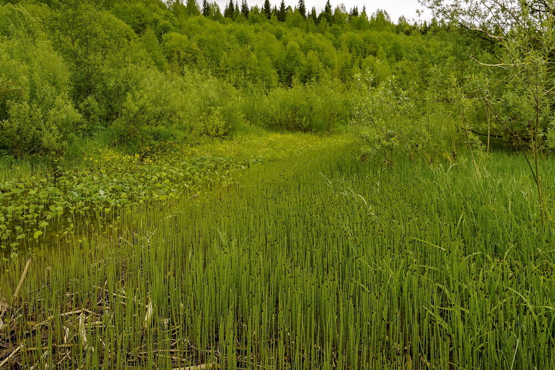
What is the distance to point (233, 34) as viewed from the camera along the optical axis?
174 feet

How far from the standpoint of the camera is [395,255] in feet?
9.09

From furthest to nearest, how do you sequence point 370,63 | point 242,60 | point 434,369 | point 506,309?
point 370,63, point 242,60, point 506,309, point 434,369

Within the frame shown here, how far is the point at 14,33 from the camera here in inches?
448

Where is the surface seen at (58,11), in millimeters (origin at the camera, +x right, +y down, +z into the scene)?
(-6067, -4796, 10226)

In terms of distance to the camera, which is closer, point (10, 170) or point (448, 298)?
point (448, 298)

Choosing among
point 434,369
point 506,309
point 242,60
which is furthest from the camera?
point 242,60

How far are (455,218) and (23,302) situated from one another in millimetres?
3899

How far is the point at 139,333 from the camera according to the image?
2358mm

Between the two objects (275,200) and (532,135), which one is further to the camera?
(275,200)

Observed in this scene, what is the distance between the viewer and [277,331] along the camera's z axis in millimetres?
2447

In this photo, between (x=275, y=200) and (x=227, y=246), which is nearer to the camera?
(x=227, y=246)

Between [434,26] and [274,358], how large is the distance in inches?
340

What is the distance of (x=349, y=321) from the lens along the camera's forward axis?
211 centimetres

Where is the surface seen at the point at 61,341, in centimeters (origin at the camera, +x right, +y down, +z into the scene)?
(-146, 106, 244)

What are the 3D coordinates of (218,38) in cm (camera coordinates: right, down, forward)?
(-769, -1918, 4815)

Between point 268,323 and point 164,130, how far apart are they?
9.99 m

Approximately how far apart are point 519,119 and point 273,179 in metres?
4.27

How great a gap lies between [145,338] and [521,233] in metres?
2.98

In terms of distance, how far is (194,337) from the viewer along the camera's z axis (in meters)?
2.39

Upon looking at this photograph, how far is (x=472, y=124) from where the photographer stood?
777cm

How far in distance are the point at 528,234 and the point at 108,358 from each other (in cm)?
314

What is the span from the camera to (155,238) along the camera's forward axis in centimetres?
394
